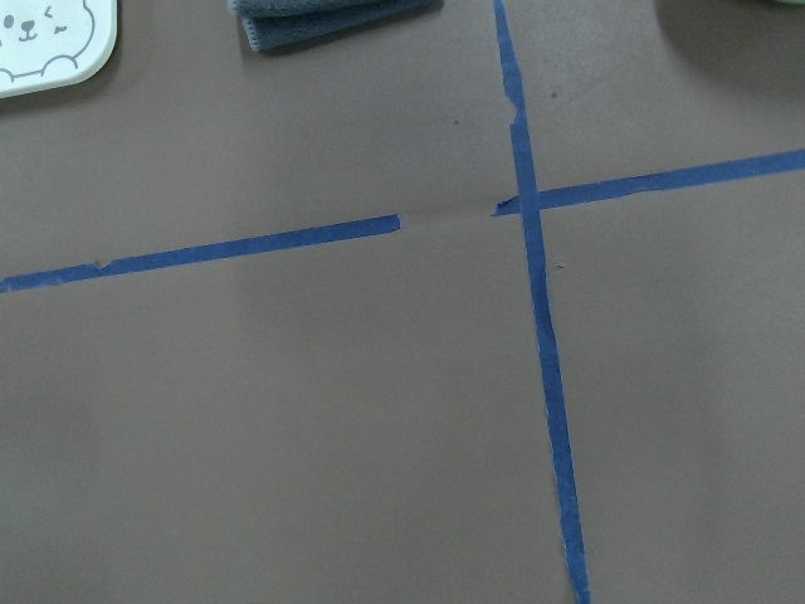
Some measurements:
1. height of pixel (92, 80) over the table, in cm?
About 0.0 centimetres
